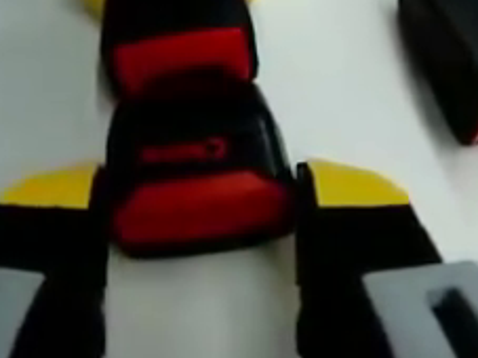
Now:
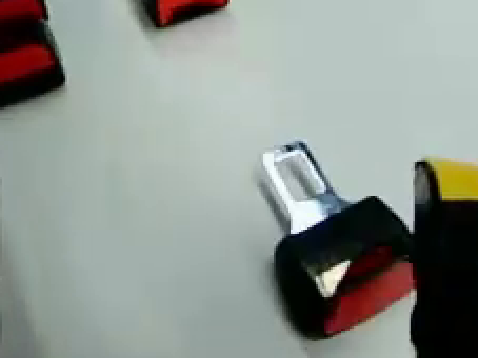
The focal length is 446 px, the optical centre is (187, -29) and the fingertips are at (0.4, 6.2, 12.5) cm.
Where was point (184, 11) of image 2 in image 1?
out of view
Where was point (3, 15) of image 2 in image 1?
[182, 62]
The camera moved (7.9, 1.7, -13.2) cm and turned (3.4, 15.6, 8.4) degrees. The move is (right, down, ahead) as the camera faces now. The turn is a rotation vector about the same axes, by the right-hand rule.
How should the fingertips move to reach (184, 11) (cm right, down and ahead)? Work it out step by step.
Same point in image 1: out of view, so can't triangulate
Estimated depth ≈ 26.4 cm
Right of the camera = (x − centre x) × depth ÷ focal length = (184 − 187) × 26.4 ÷ 446 = -0.2 cm
Down from the camera = (y − centre y) × depth ÷ focal length = (11 − (-29)) × 26.4 ÷ 446 = 2.4 cm
From the fingertips = (right, down, depth) − fingertips = (-0.2, 2.4, 26.4) − (0.4, 6.2, 12.5) = (-0.6, -3.8, 13.9) cm
Would closing now pinch that exact spot? no
